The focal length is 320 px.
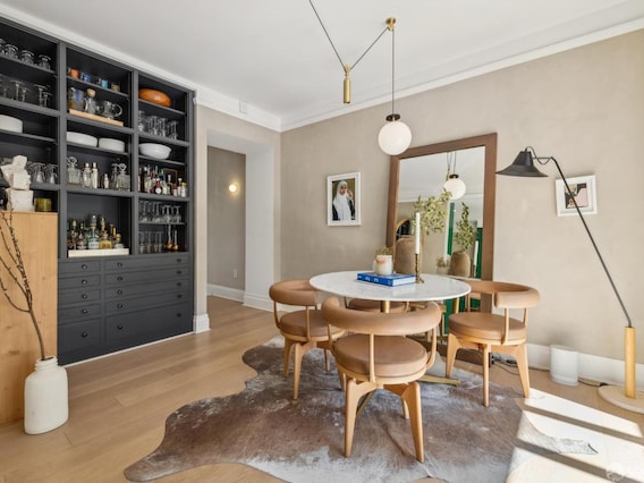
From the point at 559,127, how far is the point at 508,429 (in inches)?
91.8

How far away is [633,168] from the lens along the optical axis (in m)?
2.40

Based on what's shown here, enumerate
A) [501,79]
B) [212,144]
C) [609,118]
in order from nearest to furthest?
[609,118], [501,79], [212,144]

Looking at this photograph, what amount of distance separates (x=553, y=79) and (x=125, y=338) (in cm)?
451

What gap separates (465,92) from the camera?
124 inches

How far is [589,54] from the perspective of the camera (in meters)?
2.55

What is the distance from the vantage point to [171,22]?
8.56ft

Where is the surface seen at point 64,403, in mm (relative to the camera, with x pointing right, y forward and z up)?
(-1568, 1956, -982)

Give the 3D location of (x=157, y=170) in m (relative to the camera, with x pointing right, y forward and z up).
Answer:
(-1.86, 3.64, 0.80)

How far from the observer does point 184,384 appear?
2.47 m

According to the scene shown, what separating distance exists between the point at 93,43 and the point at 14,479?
3.28 metres

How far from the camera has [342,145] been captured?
4.10 metres

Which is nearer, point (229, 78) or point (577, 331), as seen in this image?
point (577, 331)

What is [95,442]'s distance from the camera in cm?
178

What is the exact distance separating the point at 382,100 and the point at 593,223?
93.0 inches

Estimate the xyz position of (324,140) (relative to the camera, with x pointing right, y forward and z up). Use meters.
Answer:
(0.04, 4.28, 1.34)

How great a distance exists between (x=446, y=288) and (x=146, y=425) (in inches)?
80.1

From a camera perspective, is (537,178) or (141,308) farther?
(141,308)

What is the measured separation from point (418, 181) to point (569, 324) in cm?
181

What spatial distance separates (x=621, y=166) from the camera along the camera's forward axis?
244 centimetres

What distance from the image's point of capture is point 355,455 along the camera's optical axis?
1.67 m

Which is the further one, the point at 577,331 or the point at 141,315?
the point at 141,315

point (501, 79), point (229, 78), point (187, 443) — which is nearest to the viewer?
point (187, 443)
